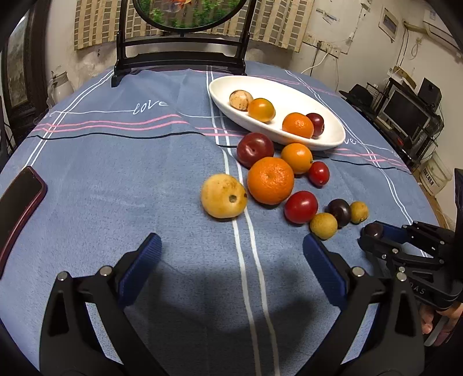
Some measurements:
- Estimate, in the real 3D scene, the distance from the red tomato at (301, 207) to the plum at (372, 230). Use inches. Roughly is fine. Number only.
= 4
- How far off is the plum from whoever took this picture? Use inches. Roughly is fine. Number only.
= 6
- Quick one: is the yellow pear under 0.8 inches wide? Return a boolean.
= False
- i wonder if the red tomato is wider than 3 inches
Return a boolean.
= False
